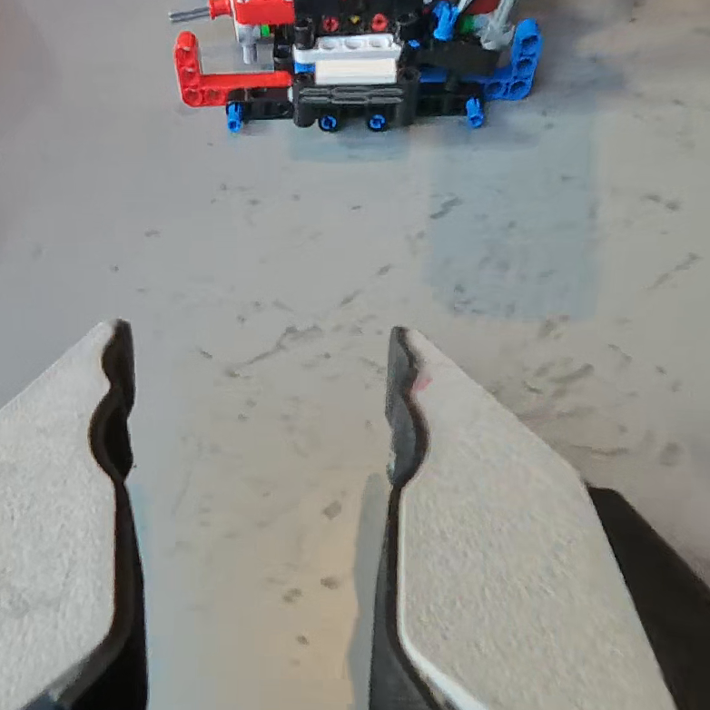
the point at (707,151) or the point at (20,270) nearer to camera The point at (20,270)
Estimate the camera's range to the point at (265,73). 25.2 centimeters
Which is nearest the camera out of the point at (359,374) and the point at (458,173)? The point at (359,374)
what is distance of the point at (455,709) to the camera 6.7 centimeters
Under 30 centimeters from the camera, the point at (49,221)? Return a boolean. True
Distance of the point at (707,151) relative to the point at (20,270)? 22.1 centimeters
